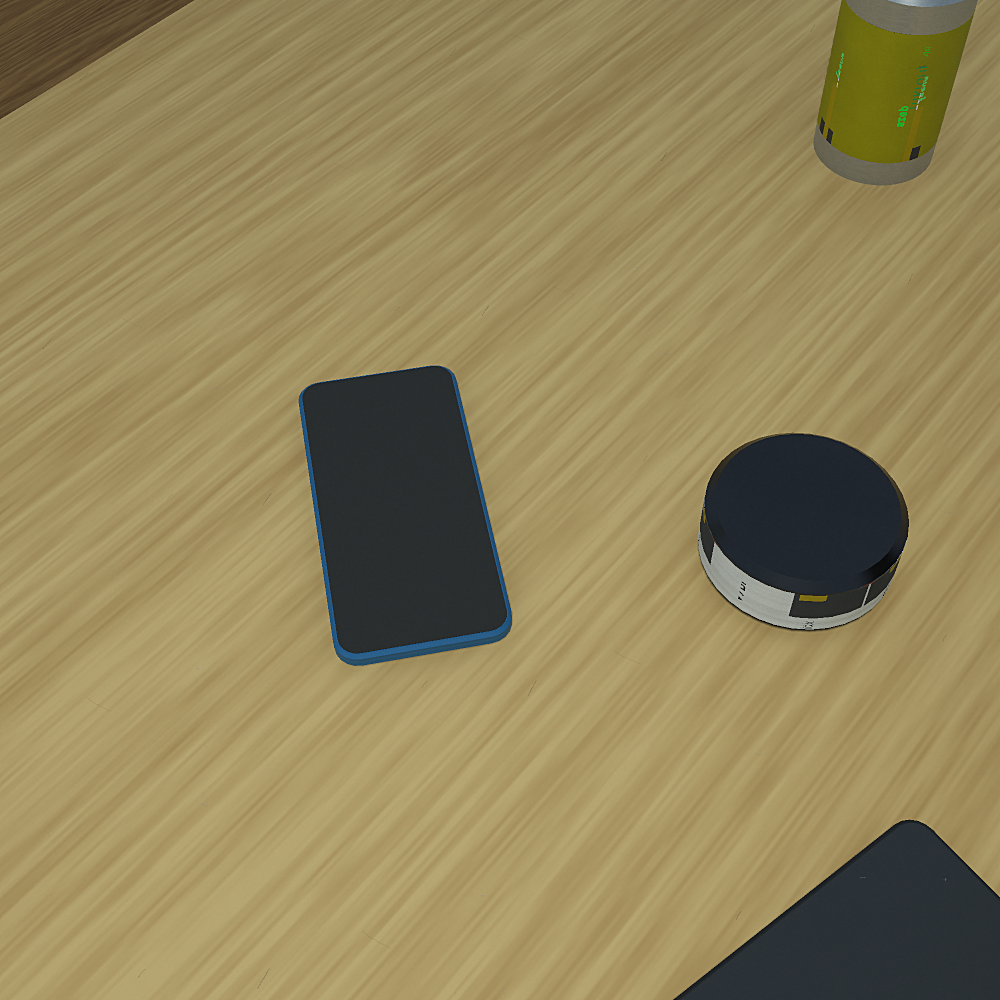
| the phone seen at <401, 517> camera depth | 0.622 metres |
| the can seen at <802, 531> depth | 0.582 metres |
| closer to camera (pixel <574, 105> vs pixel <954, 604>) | Pixel <954, 604> |
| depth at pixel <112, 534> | 0.628 metres |
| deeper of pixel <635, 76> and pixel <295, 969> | Pixel <635, 76> |
